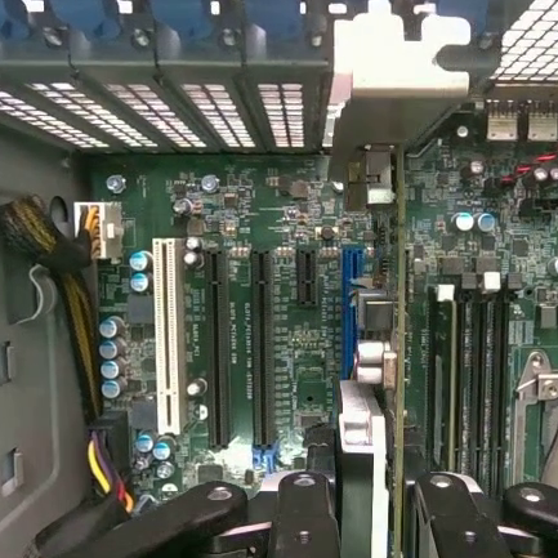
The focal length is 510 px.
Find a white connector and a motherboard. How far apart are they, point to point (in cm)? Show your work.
White connector: at (168, 250), depth ≈ 21.5 cm
Motherboard: at (548, 276), depth ≈ 23.7 cm
Offset in the image plane ≈ 17.1 cm
Depth offset = 23.7 - 21.5 = 2.2 cm
Total distance = √(offset in the image plane² + depth offset²) = √(17.1² + 2.2²) = 17.2 cm
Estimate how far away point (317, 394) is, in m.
0.237
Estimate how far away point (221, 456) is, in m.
0.237
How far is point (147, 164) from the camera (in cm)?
22.6
